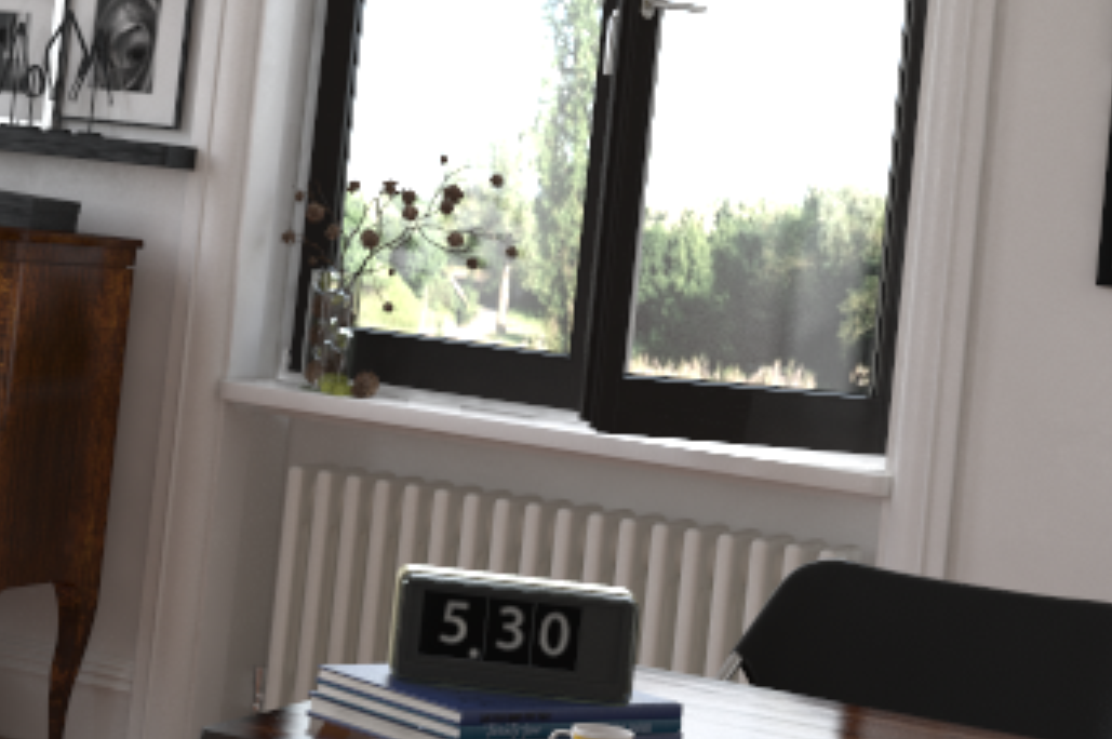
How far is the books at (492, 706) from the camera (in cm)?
331.2
